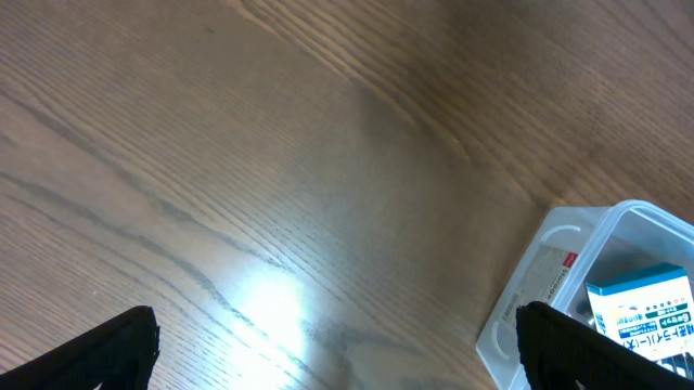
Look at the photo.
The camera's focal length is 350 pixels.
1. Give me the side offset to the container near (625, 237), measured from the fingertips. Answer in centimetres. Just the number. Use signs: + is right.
26.6
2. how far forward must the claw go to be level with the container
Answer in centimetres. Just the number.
21.4
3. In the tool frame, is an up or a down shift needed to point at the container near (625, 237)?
down
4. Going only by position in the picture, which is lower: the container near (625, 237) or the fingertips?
the fingertips
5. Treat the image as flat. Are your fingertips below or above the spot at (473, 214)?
below
